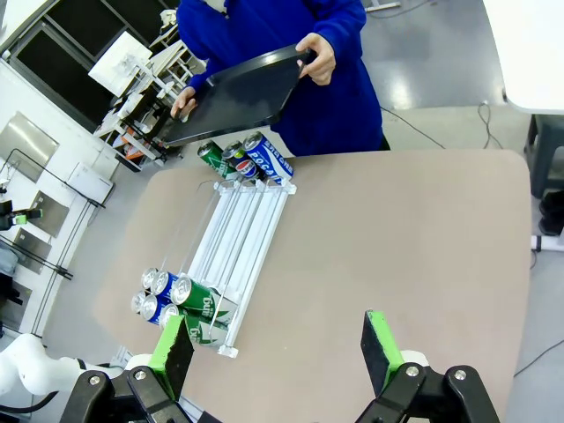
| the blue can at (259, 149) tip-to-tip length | 13.0 cm |
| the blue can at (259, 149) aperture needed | 5.3 cm |
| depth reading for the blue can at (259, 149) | 64.9 cm |
